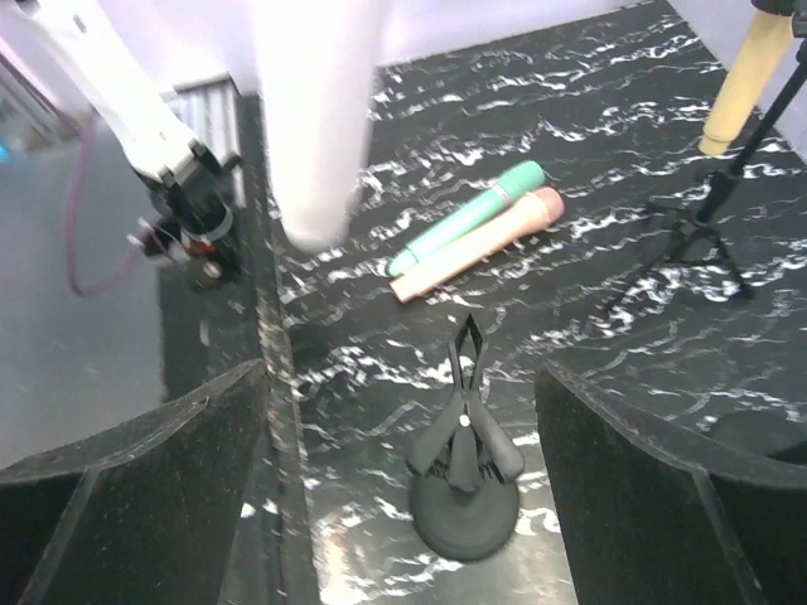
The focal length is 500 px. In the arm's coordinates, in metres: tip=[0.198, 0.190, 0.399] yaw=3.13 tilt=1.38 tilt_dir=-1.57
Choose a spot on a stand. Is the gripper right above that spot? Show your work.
Stand: at (467, 465)
Going straight down, the gripper lands at: (416, 441)
Offset right in the image ~ 0.022 m
Offset up in the image ~ -0.011 m
Image right, in the arm's axes = (cos(yaw), sin(yaw)) = (cos(3.13), sin(3.13)) = (-1.000, 0.012)
Image up, in the arm's axes = (-sin(yaw), cos(yaw)) = (-0.012, -1.000)
Move = offset right * image right + offset up * image up = 0.022 * (-1.000, 0.012) + (-0.011) * (-0.012, -1.000) = (-0.022, 0.011) m
Goal = tip + move = (0.198, 0.190) + (-0.022, 0.011) = (0.176, 0.201) m
Length of the move = sqrt((-0.022)**2 + 0.011**2) = 0.025 m
Lined up (within 0.02 m)? 0.025 >= 0.02, so no
